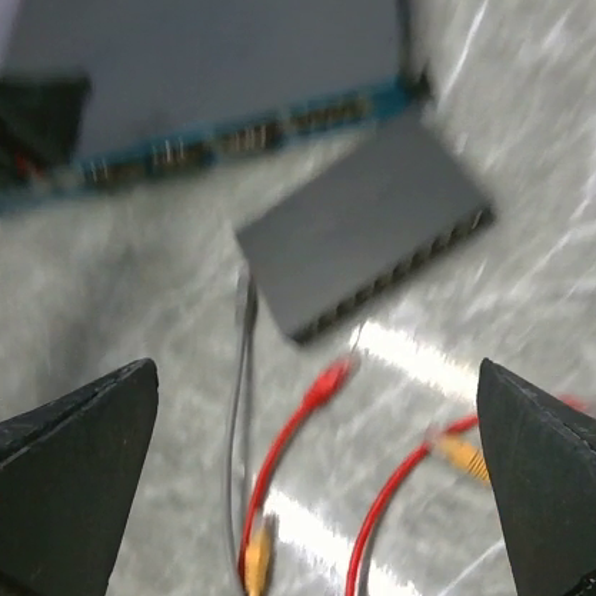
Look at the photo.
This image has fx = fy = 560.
(1) After releasing the red plug @ (326,383), which way in the camera image should the wrist move to get to the orange plug @ (462,459), left or right?
[a] right [b] left
Solution: a
(2) From the camera's view, the space between the red plug @ (326,383) and the orange plug @ (462,459) lies on which side of the orange plug @ (462,459), right or left?
[a] left [b] right
Solution: a
